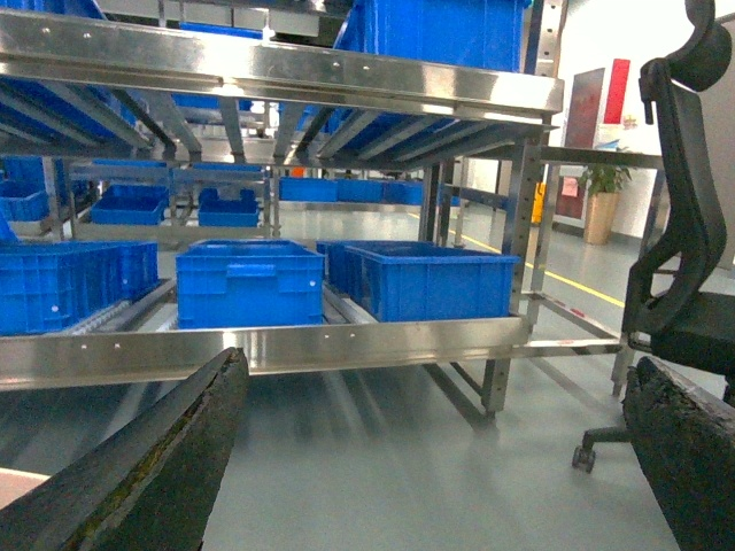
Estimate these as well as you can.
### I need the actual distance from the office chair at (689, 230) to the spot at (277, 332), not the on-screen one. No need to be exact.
90cm

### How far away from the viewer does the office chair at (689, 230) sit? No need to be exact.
95cm

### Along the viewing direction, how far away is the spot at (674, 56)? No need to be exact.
96cm

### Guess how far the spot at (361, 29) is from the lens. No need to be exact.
95cm

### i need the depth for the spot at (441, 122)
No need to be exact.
127cm

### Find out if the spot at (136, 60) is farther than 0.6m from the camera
yes

